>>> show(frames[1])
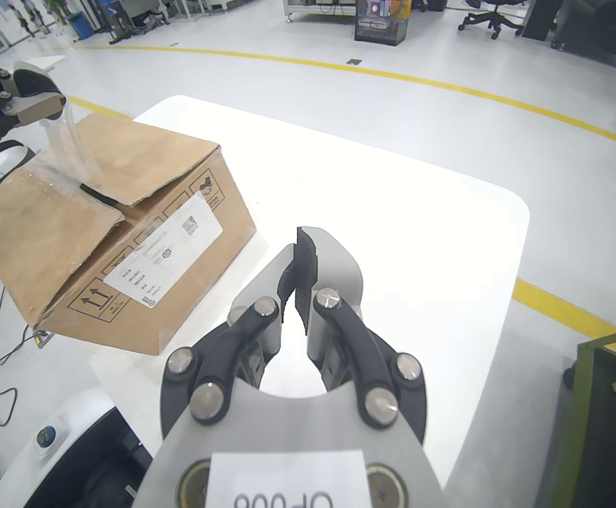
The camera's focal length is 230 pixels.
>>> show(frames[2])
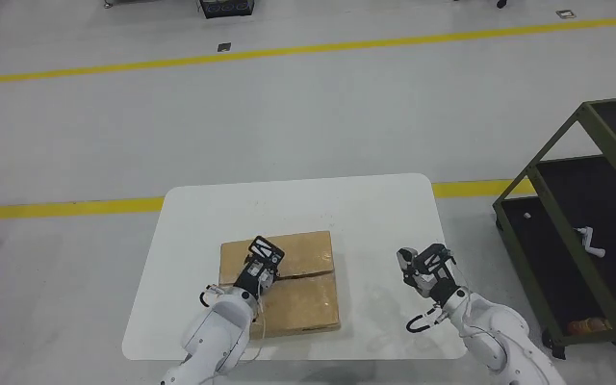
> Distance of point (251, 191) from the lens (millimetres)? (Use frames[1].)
453
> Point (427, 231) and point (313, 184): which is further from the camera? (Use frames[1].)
point (313, 184)
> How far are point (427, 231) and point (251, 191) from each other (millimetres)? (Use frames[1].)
321
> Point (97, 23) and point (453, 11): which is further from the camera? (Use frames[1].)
point (97, 23)
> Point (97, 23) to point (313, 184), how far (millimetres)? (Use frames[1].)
6447
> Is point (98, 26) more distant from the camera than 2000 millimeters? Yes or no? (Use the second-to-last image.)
yes
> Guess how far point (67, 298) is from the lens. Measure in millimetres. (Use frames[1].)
191
